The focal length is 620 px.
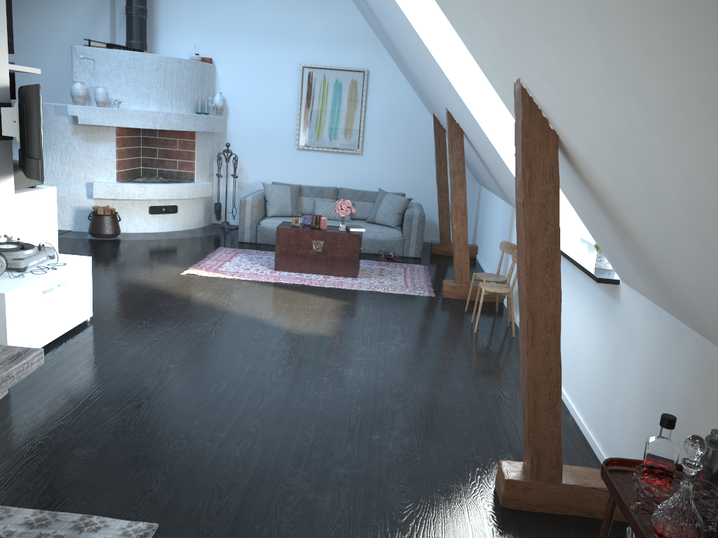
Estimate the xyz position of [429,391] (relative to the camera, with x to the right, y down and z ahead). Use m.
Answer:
(0.45, 0.79, 4.01)

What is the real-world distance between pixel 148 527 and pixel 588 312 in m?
2.66

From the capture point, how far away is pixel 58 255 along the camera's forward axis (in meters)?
4.66

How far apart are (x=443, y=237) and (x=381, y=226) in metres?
0.87

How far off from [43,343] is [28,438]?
1.20 meters

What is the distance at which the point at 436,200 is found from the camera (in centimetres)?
921

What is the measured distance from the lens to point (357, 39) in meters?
8.77

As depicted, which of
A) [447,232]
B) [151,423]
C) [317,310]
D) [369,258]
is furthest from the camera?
[447,232]

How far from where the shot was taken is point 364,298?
19.8ft

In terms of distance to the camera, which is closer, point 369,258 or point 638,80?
point 638,80

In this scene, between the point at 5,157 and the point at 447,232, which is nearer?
the point at 5,157

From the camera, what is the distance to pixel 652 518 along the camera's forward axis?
1.50 meters

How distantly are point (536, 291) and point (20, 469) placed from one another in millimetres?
2421

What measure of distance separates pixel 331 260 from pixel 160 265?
183 centimetres

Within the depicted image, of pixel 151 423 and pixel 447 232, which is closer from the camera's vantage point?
pixel 151 423

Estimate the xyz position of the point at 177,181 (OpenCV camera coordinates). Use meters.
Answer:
(-2.55, -1.24, 8.75)

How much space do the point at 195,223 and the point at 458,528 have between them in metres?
7.12

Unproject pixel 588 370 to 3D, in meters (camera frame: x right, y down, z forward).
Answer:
(1.34, 0.59, 3.64)

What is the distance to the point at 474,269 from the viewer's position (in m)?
7.74

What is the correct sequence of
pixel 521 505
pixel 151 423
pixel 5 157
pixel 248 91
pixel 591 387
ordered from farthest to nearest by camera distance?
pixel 248 91
pixel 5 157
pixel 591 387
pixel 151 423
pixel 521 505

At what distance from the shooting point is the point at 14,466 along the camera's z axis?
2834 mm

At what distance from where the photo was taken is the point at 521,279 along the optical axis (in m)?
2.66

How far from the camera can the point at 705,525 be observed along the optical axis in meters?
1.54
